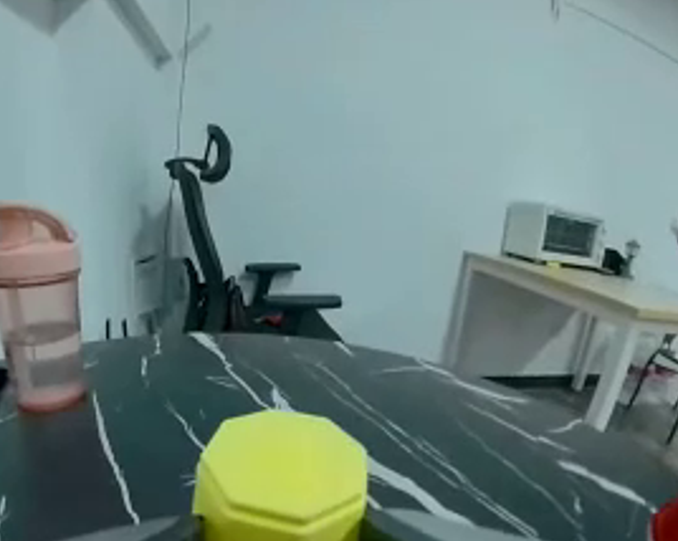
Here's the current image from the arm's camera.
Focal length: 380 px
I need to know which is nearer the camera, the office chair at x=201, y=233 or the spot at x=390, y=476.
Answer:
The spot at x=390, y=476.
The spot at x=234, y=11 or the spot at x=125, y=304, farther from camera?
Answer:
The spot at x=234, y=11.
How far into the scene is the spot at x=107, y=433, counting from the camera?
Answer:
25.2 centimeters.
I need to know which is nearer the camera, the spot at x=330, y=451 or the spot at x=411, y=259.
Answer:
The spot at x=330, y=451.
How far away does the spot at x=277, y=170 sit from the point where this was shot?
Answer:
158.3 centimeters.
